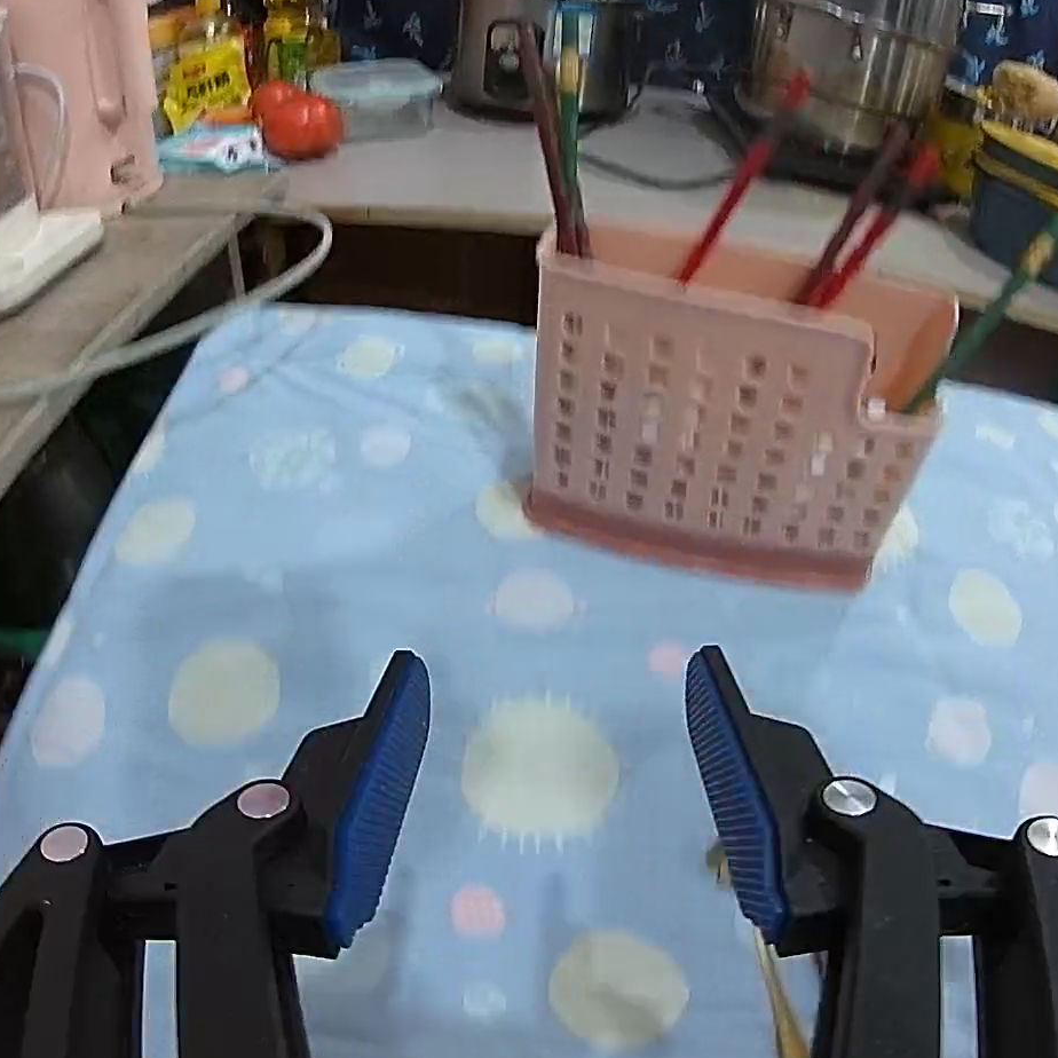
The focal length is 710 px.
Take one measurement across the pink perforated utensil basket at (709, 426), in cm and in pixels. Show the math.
Actual span ≈ 15.7 cm
Edge pixels: (698, 567), (754, 249)
Span in pixels = √((754 − 698)² + (567 − 249)²) = 323 px
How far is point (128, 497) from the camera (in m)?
0.356
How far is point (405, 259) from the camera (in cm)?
75.2
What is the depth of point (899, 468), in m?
0.294
